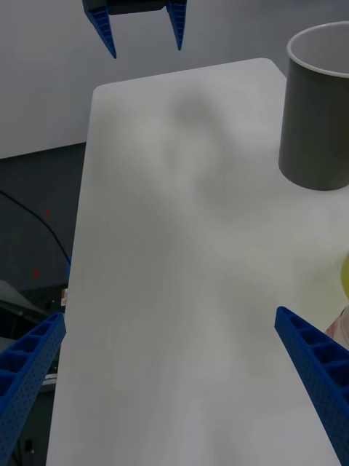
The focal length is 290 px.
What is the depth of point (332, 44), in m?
0.509
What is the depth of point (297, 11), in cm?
160.5
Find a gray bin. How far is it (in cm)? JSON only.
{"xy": [316, 124], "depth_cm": 45.8}
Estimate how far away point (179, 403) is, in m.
0.364
